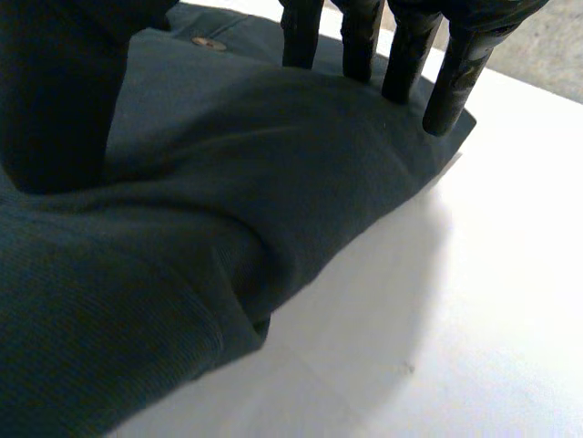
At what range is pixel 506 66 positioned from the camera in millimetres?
495

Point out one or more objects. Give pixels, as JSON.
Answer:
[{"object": "small button", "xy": [202, 41]}]

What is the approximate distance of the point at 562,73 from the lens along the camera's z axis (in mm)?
459

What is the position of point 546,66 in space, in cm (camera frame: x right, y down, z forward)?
(33.9, -19.7, 46.7)

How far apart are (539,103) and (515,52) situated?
99 millimetres

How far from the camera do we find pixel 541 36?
46.0 cm

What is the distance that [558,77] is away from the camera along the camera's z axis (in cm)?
46.2

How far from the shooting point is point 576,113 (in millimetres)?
424

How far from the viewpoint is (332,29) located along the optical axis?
0.544 meters

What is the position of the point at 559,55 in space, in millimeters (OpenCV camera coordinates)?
(347, -205, 454)

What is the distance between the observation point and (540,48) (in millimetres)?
465

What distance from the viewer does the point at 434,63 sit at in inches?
18.90
